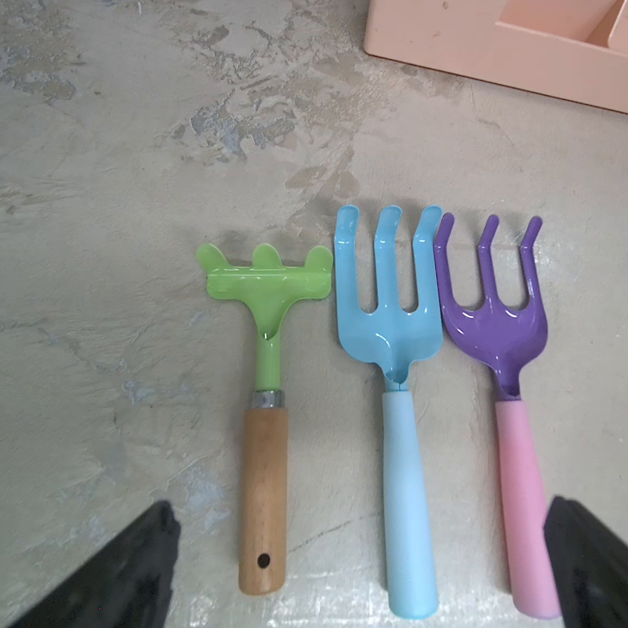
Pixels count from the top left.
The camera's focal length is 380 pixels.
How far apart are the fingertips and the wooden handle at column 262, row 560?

0.111 m

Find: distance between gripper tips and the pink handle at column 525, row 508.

0.146 m

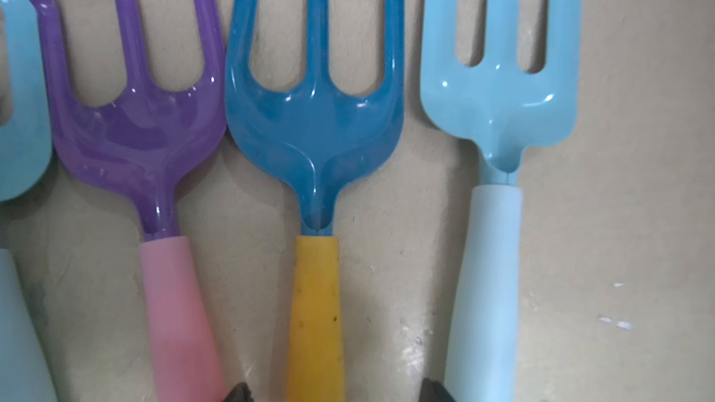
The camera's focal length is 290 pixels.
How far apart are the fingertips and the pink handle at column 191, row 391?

0.053 m

